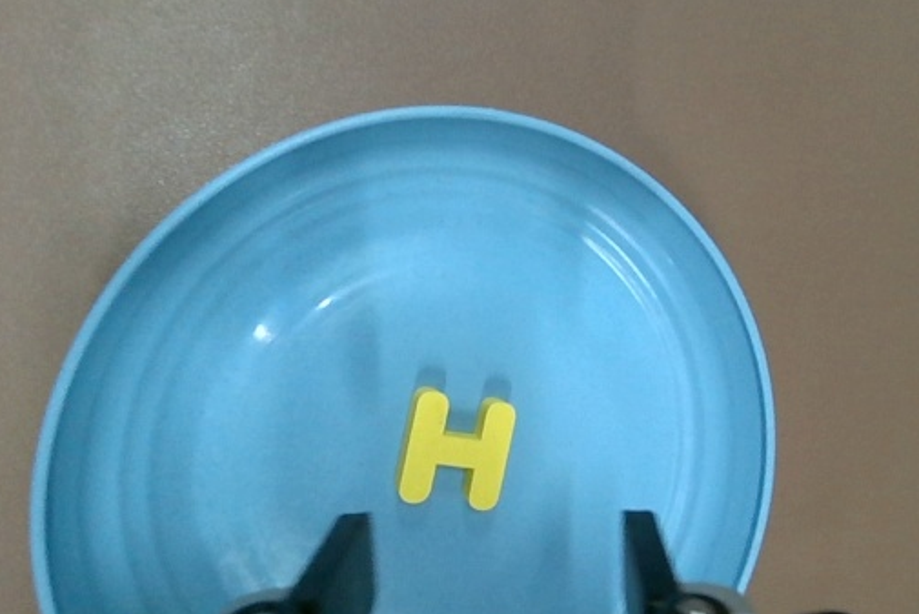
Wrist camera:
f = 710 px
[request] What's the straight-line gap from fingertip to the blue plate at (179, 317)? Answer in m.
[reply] ~0.095m
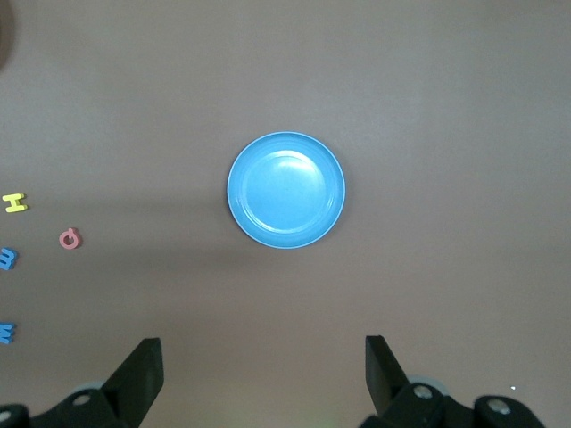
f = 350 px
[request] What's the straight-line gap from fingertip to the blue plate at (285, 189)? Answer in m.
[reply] ~0.446m
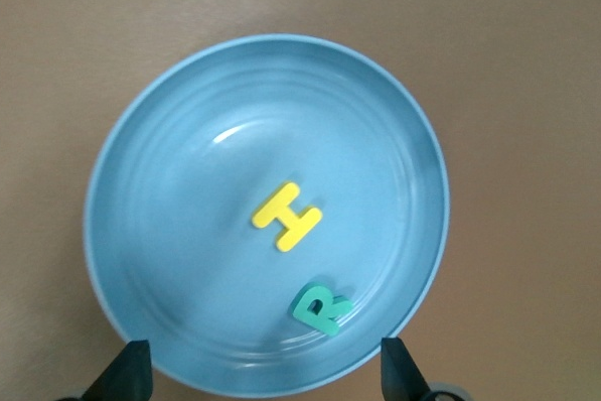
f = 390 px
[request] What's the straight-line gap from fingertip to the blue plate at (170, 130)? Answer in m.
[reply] ~0.113m
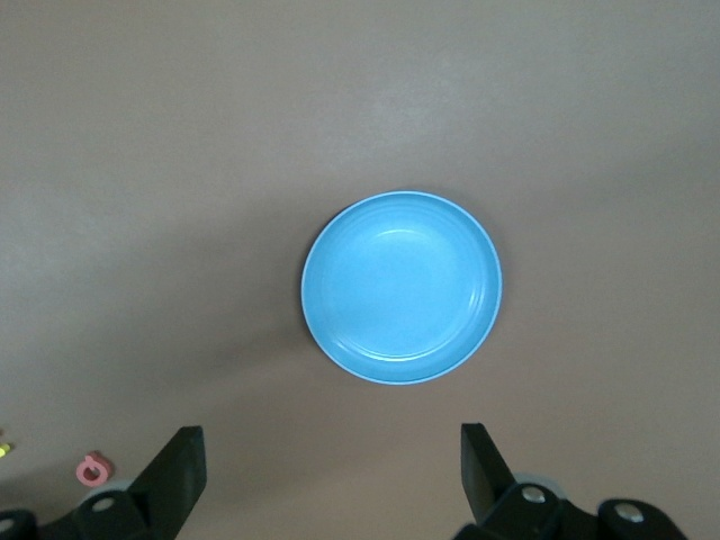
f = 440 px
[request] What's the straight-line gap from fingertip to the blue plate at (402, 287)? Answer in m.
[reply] ~0.291m
